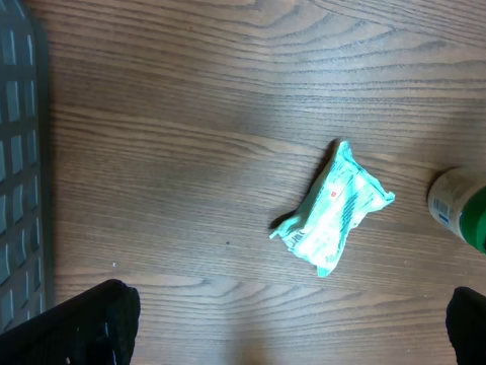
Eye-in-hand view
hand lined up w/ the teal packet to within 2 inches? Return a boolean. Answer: false
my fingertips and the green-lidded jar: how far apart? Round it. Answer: 10 inches
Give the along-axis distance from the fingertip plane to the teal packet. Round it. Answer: 8 inches
